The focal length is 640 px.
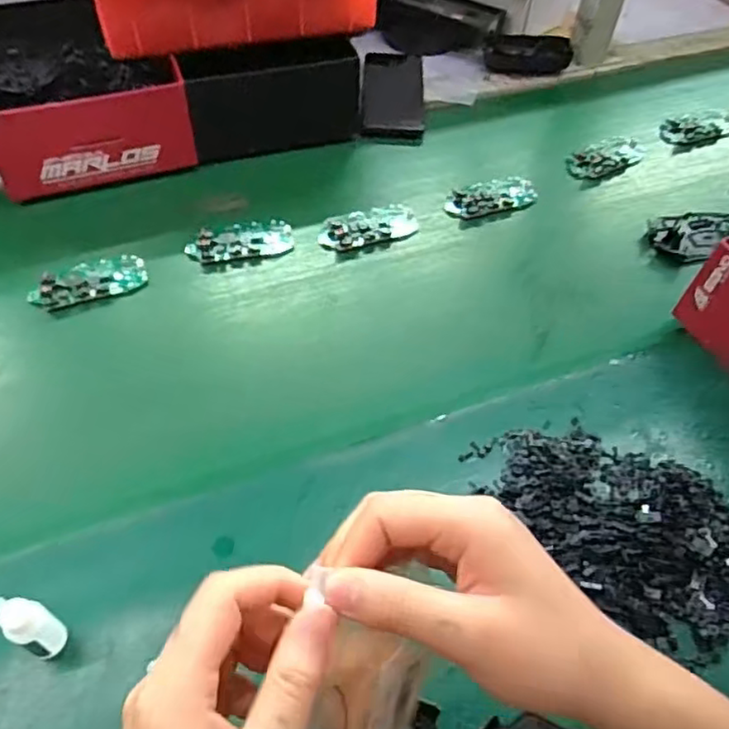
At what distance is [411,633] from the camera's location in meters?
0.236

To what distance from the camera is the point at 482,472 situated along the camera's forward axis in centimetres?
47.6

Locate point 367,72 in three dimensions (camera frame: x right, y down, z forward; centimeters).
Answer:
(0.4, -40.1, 88.3)

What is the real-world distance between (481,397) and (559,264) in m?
0.200

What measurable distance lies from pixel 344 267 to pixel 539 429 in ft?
0.781

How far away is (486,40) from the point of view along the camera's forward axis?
2.762 ft

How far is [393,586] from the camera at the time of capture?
0.789 feet

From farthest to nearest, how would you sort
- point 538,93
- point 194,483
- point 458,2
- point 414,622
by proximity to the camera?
point 458,2, point 538,93, point 194,483, point 414,622

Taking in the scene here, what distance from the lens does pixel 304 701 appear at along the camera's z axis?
228 mm

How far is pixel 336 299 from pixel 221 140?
0.790ft

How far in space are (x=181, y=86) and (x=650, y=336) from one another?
0.499 m

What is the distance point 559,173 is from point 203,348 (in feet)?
1.437

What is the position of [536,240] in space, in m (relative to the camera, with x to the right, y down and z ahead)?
(0.176, -0.126, 0.658)

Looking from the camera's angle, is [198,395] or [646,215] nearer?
[198,395]

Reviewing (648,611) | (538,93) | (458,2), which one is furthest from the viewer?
(458,2)

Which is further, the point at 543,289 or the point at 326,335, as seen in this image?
the point at 543,289

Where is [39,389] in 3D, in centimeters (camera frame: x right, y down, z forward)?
(-25.9, 2.0, 51.3)

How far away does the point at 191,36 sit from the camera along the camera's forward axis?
63.4 centimetres

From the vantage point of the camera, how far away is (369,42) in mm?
848

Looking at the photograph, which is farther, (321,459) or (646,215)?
(646,215)

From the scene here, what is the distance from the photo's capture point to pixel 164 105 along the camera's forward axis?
2.059 feet

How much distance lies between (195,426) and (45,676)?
0.627ft

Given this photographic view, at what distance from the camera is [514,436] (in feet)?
1.623
